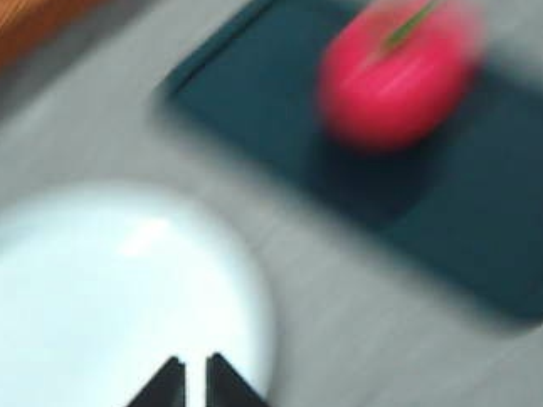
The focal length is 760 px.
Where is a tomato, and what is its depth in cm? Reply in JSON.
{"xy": [400, 66], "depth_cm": 40.2}
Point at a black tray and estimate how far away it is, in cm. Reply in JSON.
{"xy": [501, 204], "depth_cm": 42.1}
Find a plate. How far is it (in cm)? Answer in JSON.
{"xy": [37, 327], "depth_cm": 39.2}
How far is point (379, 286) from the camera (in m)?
0.40
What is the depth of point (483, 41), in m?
0.51
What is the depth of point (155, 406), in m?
0.10
